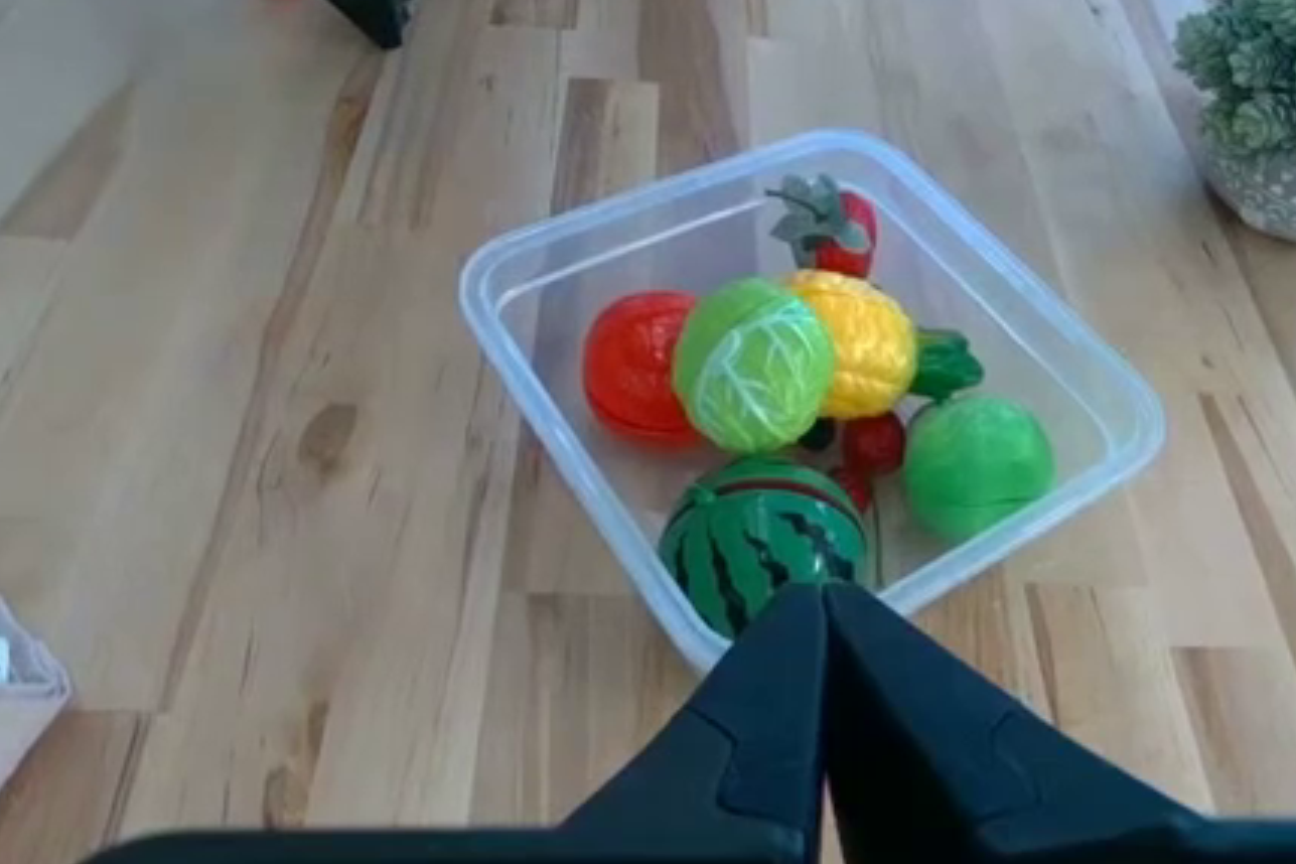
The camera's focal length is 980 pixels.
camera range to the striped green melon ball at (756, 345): 11.2 in.
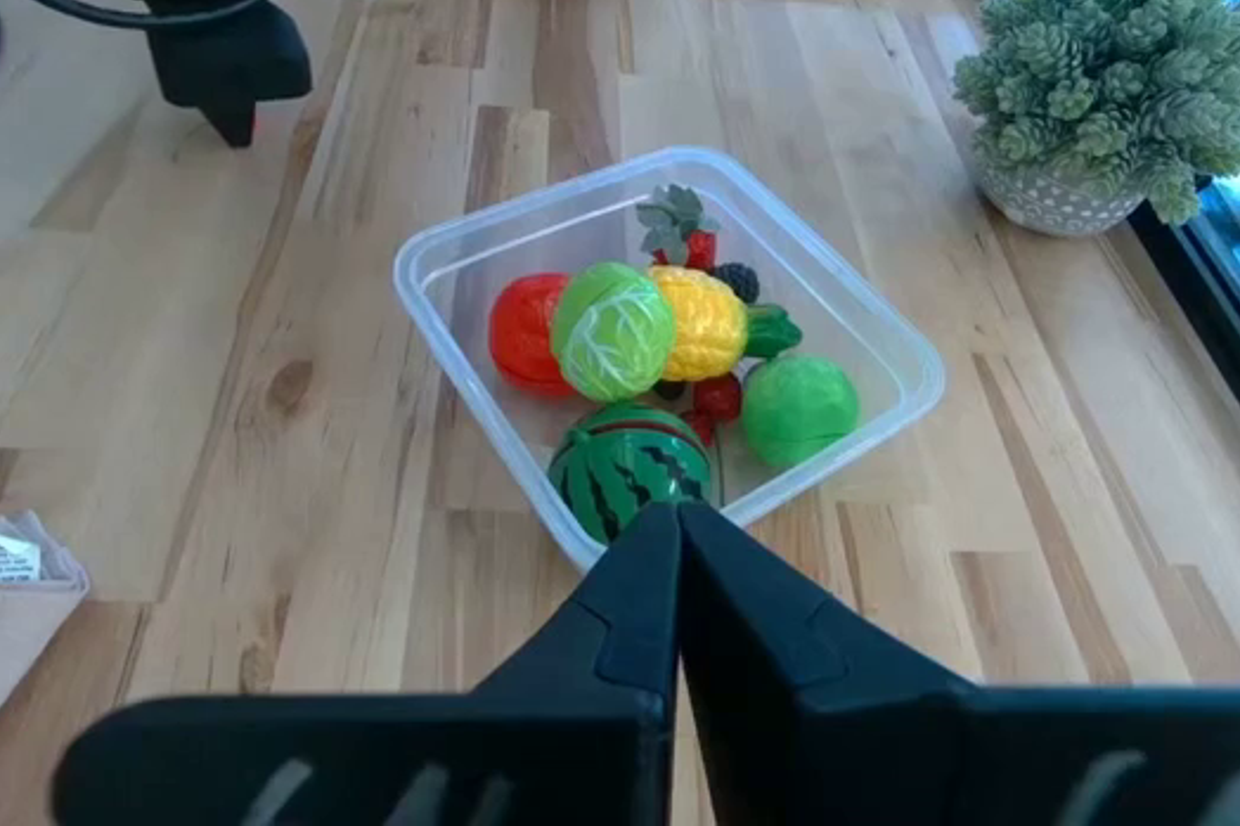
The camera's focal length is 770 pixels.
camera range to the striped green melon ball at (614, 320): 11.2 in.
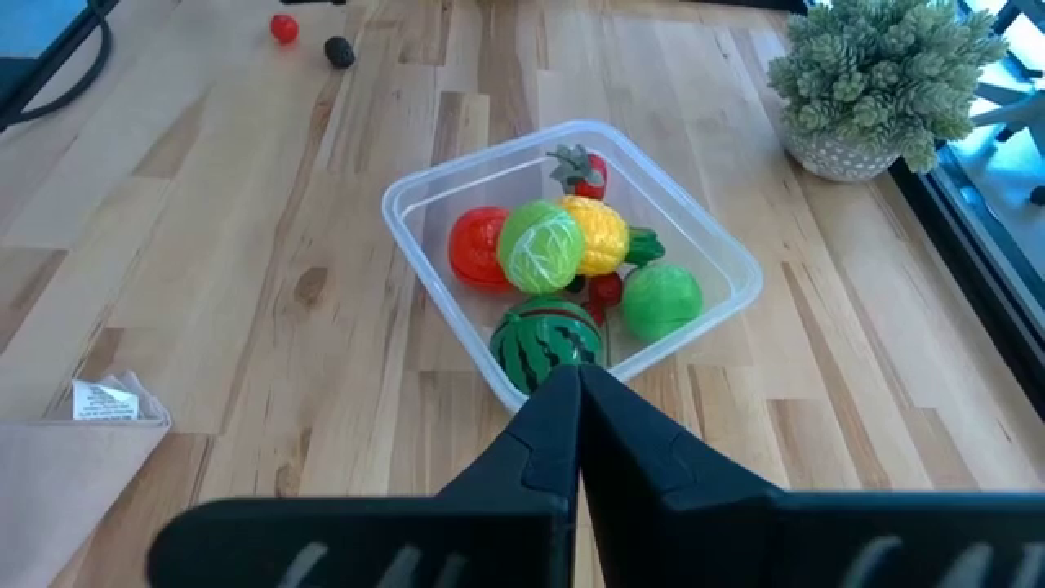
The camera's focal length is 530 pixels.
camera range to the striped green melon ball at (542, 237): 11.2 in.
